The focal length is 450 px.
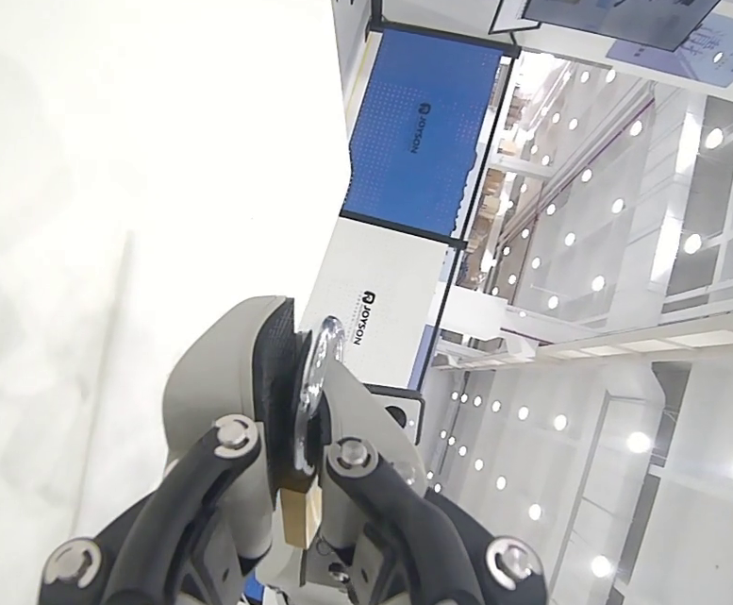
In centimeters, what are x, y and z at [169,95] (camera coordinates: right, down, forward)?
(-9.9, -10.5, 22.3)

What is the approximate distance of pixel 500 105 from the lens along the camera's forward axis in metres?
3.427

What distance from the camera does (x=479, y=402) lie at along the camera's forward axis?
7.052m

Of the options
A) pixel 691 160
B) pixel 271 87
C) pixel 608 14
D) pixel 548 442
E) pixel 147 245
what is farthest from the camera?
pixel 548 442

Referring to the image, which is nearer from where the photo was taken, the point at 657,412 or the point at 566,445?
the point at 657,412

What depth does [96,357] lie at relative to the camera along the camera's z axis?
223mm

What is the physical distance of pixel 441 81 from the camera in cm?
344.9

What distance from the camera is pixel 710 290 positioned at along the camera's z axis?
4.601m

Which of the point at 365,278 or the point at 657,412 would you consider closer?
the point at 365,278

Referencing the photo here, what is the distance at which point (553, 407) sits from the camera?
19.264 feet

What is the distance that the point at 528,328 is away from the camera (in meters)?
6.115

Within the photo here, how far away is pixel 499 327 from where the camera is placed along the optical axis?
20.221 feet

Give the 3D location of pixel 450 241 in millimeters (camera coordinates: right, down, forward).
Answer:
(582, -426, 3329)

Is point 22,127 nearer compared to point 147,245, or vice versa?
point 22,127

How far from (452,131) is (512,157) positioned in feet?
12.824

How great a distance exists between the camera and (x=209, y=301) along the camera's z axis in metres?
0.352

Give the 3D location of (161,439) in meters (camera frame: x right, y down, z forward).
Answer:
(-0.162, 0.108, 0.335)

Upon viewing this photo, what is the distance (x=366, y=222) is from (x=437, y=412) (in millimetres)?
4744

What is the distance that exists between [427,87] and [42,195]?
3657mm

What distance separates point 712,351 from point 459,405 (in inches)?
138.21

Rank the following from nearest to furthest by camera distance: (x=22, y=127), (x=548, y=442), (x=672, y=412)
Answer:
(x=22, y=127) → (x=672, y=412) → (x=548, y=442)

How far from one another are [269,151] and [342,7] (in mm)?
2866

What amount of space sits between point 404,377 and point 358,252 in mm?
948
